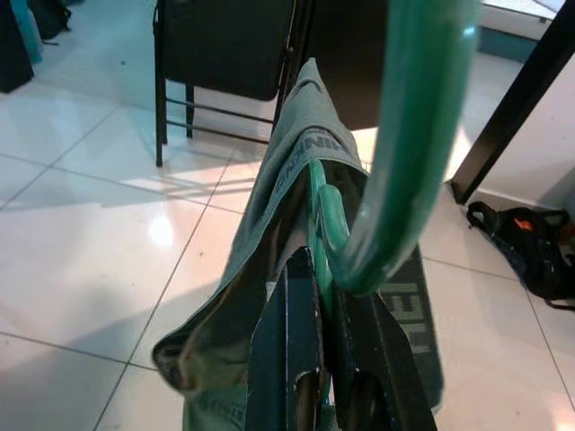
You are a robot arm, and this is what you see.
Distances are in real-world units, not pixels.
**Distance, pixel (x=409, y=202) to pixel (x=528, y=121)?**
Roughly 1345 mm in a straight line.

**How far away does pixel (x=196, y=184) sit from the point where this was shot?**
Its depth is about 1206 mm.

**Roughly how far is pixel (x=196, y=184) from pixel (x=499, y=400) in the actual scene?**
They're about 1026 mm apart.

